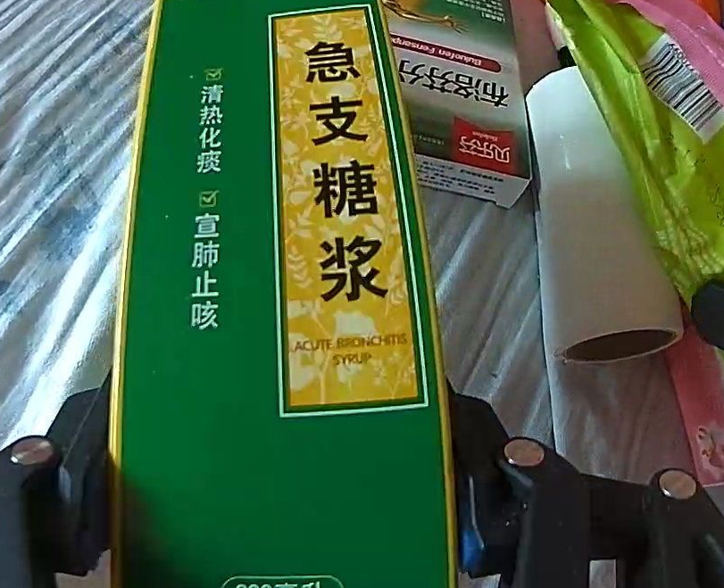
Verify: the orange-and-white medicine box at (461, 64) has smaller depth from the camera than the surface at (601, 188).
No.

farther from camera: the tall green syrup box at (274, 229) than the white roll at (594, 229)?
No.

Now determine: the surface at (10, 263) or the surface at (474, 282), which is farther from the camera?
surface at (474, 282)

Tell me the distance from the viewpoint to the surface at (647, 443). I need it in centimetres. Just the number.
17.6

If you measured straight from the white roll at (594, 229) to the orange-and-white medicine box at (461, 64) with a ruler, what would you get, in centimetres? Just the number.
8.2

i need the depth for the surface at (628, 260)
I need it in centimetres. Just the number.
15.7

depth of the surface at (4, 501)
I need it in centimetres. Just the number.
6.1

